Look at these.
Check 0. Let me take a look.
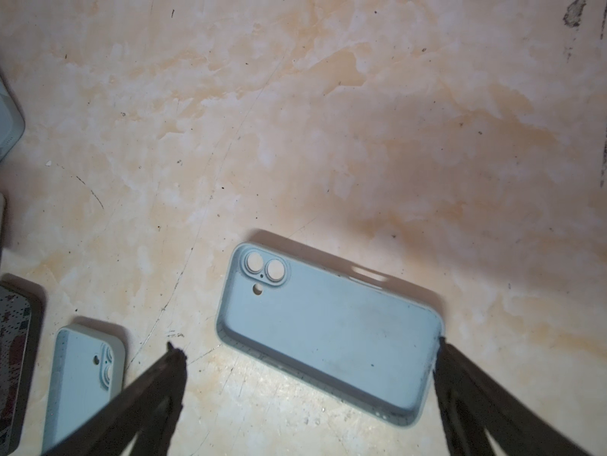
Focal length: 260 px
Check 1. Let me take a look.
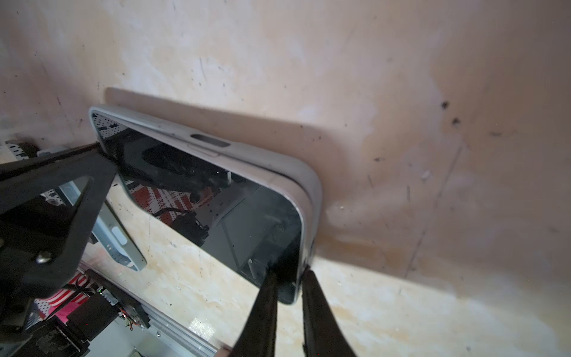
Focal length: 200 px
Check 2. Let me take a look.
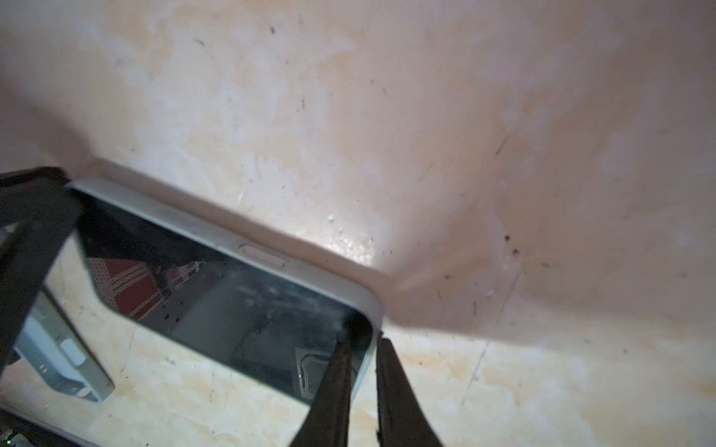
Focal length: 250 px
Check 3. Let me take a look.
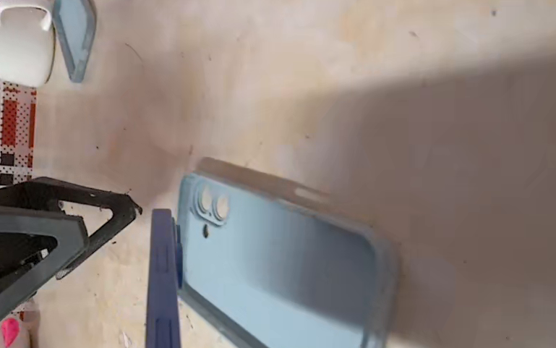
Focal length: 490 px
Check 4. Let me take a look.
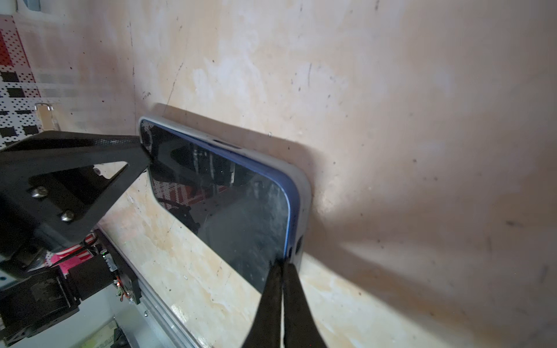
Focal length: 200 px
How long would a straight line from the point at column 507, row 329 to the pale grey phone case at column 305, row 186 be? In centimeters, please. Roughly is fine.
approximately 8 cm
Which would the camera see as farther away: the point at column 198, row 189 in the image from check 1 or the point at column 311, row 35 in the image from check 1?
the point at column 198, row 189 in the image from check 1
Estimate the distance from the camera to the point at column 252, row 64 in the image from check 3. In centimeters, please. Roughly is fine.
approximately 26 cm
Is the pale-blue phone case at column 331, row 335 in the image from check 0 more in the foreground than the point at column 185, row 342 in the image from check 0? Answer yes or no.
yes
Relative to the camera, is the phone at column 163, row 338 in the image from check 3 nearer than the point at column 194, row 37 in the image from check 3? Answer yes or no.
yes
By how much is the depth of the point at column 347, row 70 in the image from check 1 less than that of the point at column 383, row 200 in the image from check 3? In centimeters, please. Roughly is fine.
13 cm
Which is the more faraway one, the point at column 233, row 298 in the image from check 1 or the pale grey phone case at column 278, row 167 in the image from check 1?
the point at column 233, row 298 in the image from check 1
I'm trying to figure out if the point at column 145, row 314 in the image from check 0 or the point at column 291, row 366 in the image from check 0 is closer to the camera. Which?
the point at column 291, row 366 in the image from check 0
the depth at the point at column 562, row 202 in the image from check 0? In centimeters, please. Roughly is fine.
approximately 14 cm
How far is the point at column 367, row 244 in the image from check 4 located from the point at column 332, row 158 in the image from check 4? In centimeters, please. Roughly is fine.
approximately 4 cm
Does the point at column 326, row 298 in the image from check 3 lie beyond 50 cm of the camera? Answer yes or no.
no
